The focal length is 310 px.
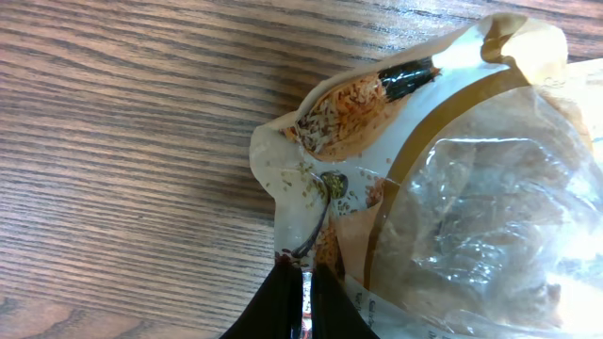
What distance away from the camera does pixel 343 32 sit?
9.1cm

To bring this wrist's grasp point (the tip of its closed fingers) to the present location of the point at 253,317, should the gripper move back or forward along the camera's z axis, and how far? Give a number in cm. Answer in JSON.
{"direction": "back", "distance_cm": 3.4}

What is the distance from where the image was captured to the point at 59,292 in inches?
5.12

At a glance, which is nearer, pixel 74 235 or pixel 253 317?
pixel 253 317

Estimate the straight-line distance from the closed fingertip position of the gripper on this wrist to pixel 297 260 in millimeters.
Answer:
9

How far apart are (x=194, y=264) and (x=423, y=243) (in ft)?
0.279

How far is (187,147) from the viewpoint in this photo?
10.6 cm

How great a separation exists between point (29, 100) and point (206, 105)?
64 mm

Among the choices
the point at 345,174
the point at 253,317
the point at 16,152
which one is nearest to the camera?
the point at 253,317

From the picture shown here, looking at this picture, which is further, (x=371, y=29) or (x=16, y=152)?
(x=16, y=152)

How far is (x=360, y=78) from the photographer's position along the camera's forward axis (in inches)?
3.16

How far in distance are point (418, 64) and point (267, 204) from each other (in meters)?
0.066

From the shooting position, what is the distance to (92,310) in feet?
0.431

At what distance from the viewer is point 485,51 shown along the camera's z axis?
82 millimetres

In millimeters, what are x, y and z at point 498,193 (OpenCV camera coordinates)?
(62, 7, 96)

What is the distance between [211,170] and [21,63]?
0.073 meters

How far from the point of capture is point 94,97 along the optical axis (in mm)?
103

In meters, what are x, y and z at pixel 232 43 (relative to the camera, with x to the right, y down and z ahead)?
(-0.022, -0.039, 0.094)

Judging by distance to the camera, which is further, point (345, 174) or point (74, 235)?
point (74, 235)

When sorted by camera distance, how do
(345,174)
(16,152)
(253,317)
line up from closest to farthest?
(253,317) → (345,174) → (16,152)

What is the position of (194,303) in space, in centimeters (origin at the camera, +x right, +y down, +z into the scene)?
(-4.4, 5.5, 12.5)

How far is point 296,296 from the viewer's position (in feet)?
0.270

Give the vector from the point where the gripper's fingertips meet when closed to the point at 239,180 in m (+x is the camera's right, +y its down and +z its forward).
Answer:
(-0.021, -0.030, 0.012)

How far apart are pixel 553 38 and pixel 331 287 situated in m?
0.092

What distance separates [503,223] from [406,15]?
0.237 ft

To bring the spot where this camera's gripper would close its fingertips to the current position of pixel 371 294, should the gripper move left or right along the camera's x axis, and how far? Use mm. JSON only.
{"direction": "right", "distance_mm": 24}

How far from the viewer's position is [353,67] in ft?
0.306
